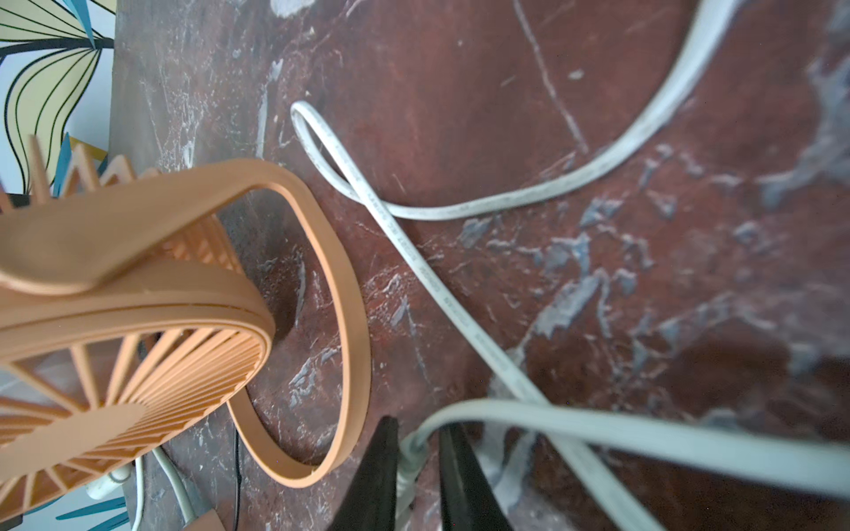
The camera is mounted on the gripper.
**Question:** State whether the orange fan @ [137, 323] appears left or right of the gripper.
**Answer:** left

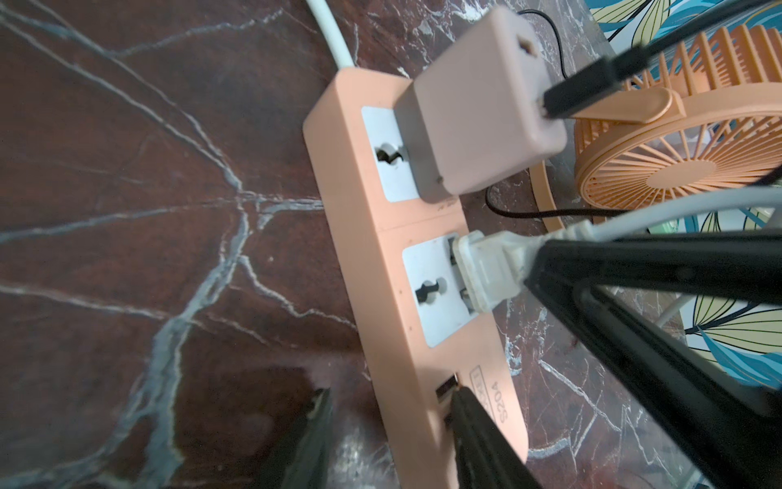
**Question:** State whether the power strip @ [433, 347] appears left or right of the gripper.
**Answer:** right

